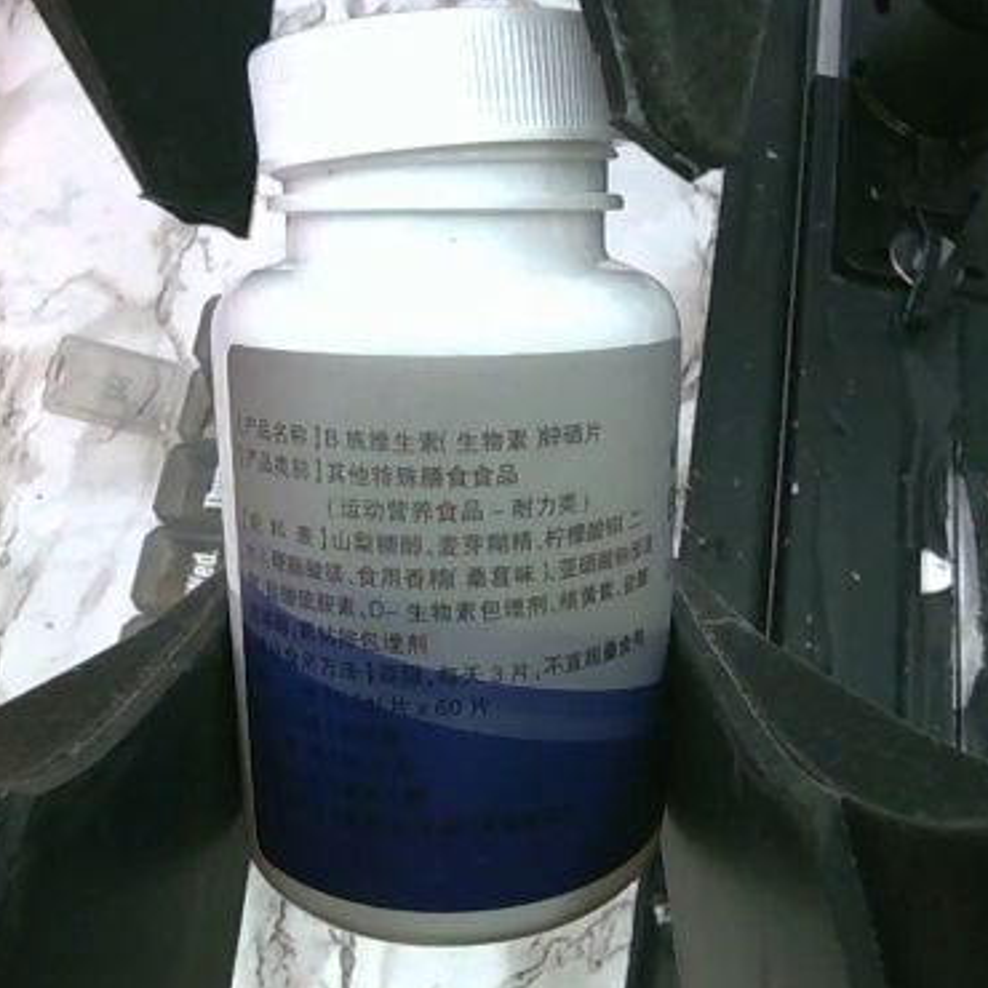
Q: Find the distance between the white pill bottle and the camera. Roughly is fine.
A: 93 millimeters.
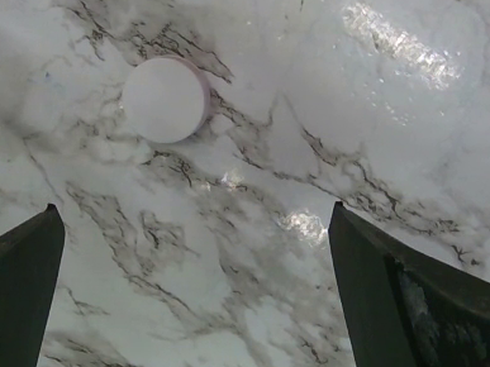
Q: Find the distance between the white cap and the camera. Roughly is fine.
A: 223 millimeters.
